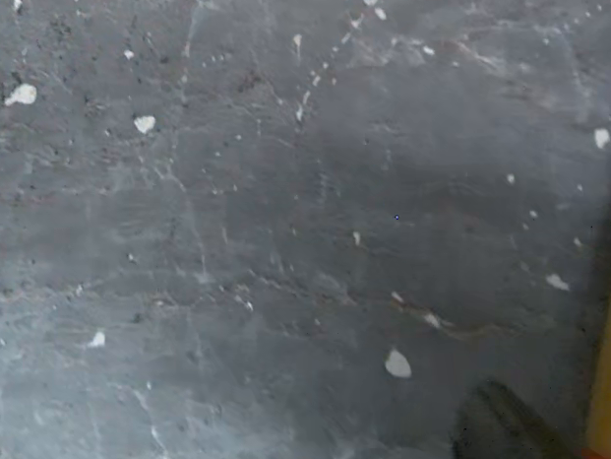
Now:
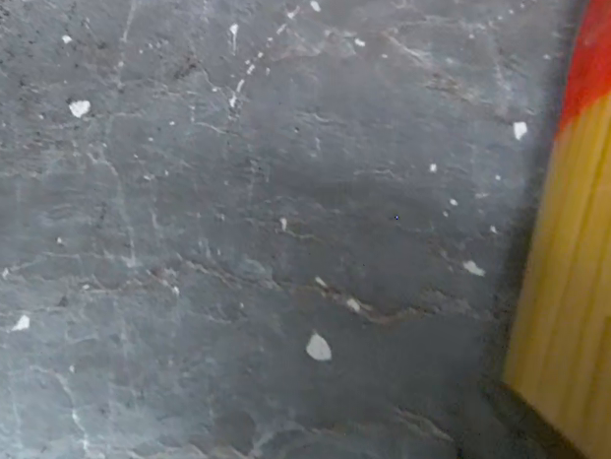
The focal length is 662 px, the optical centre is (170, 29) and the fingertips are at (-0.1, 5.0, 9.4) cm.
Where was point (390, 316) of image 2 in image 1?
[471, 332]
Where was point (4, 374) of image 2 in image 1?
[82, 390]
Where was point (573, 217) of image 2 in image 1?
out of view
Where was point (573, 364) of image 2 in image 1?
out of view
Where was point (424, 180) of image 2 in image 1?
[502, 192]
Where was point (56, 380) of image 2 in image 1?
[134, 396]
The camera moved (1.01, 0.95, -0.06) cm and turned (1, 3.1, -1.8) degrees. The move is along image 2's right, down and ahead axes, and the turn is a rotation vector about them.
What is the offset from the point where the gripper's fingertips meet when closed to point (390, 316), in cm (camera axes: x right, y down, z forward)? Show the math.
Match in image 1: (471, 332)
Lens distortion: small
Corrected for the turn = (471, 332) rotated by (-1, -3.1, 1.8) degrees = (421, 348)
Disparity in y = 348 - 316 = 32 px
Pixels from centre = 348 - 29 = 319 px
Depth = (focal length · move down - pixels from centre · move ahead) / disparity = (662 · 0.95 - 319 · (-0.06)) / 32 = (628.9 - (-19.14)) / 32 = 648.04 / 32 = 20.3 cm
Right of the camera ≈ 6.7 cm
Down from the camera ≈ 8.2 cm
From the fingertips = (right, down, depth) - fingertips = (6.7, 8.2, 20.3) - (-0.1, 5.0, 9.4) = (6.8, 3.2, 10.9) cm
Between the fingers? no
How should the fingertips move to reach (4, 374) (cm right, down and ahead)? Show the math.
Match in image 1: (82, 390)
Lens distortion: small
Corrected for the turn = (82, 390) rotated by (-1, -3.1, 1.8) degrees = (32, 405)
Disparity in y = 405 - 374 = 31 px
Pixels from centre = 405 - 29 = 376 px
Depth = (focal length · move down - pixels from centre · move ahead) / disparity = (662 · 0.95 - 376 · (-0.06)) / 31 = (628.9 - (-22.56)) / 31 = 651.46 / 31 = 21.0 cm
Right of the camera ≈ -5.3 cm
Down from the camera ≈ 10.2 cm
From the fingertips = (right, down, depth) - fingertips = (-5.3, 10.2, 21.0) - (-0.1, 5.0, 9.4) = (-5.2, 5.2, 11.6) cm
Between the fingers? no
